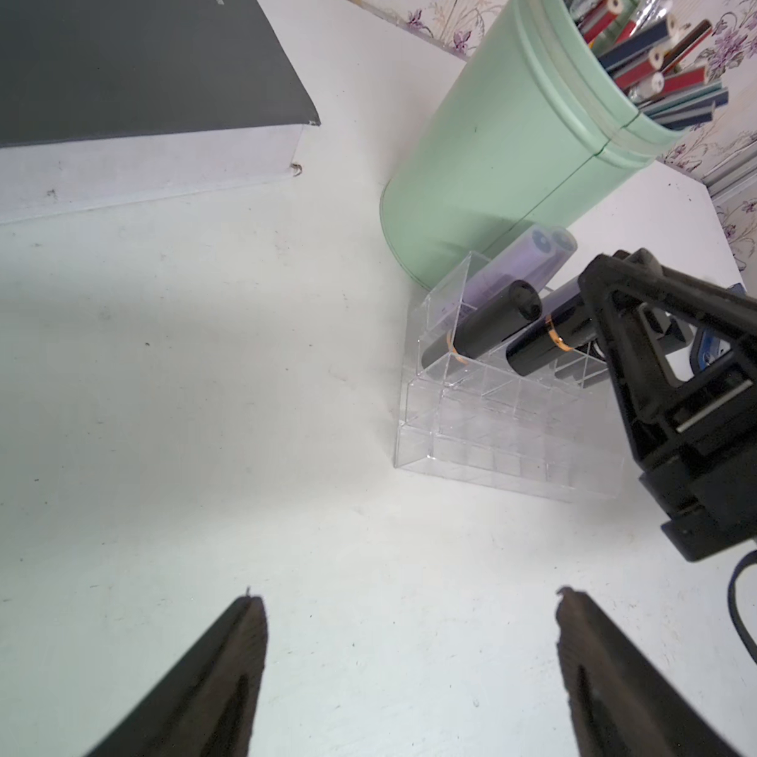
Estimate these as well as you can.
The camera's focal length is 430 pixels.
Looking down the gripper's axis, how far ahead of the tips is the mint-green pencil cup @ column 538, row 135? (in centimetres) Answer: ~15.2 centimetres
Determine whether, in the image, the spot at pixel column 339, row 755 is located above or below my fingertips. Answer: below
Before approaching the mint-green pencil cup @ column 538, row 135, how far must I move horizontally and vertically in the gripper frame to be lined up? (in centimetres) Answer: 5.5 centimetres right / 9.1 centimetres up
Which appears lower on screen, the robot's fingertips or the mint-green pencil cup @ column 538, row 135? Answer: the robot's fingertips
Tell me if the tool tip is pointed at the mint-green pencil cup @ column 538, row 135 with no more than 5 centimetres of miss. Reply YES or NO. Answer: NO
